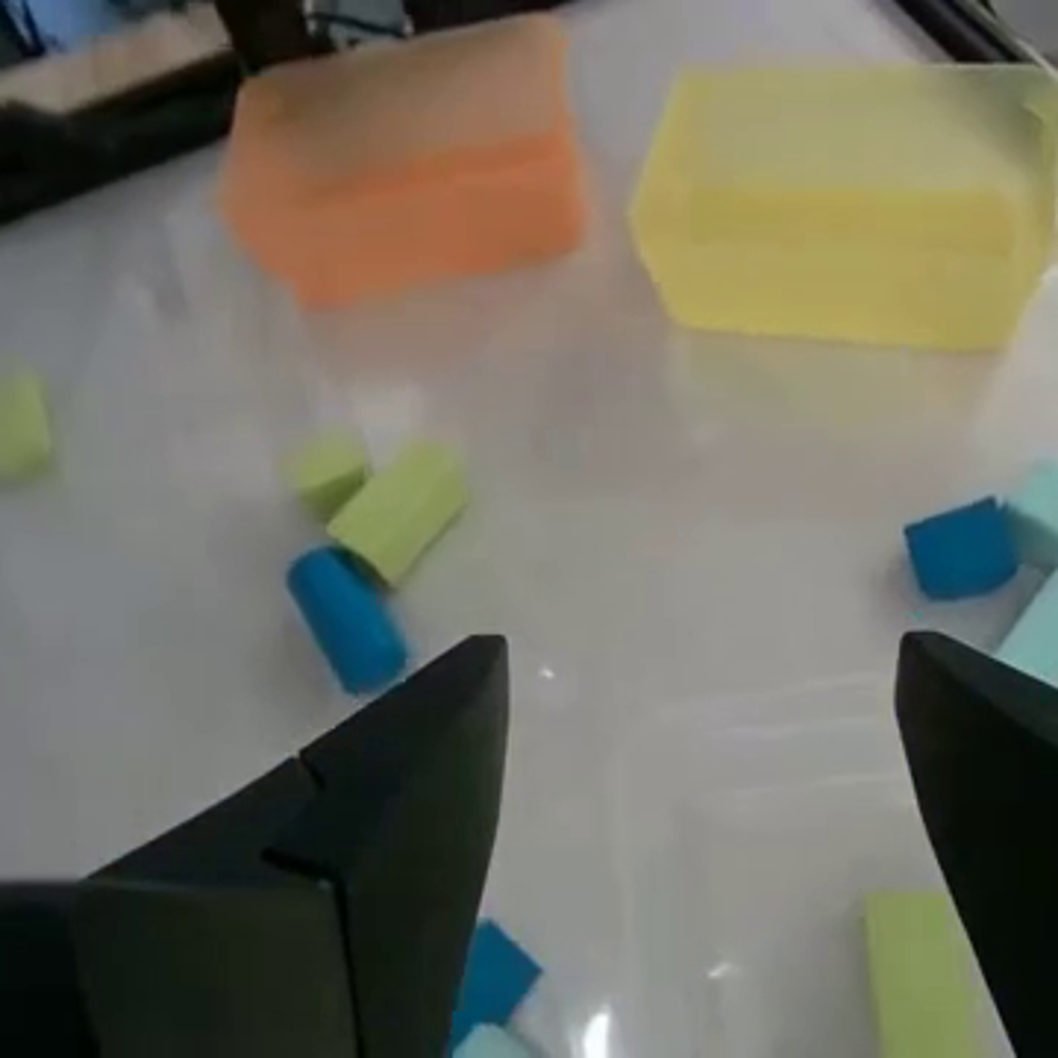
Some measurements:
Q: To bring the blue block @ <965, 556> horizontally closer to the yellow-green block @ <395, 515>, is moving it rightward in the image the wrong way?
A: yes
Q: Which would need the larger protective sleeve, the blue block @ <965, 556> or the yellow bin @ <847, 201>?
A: the yellow bin
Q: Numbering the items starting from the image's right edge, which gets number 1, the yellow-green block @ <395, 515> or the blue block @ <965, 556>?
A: the blue block
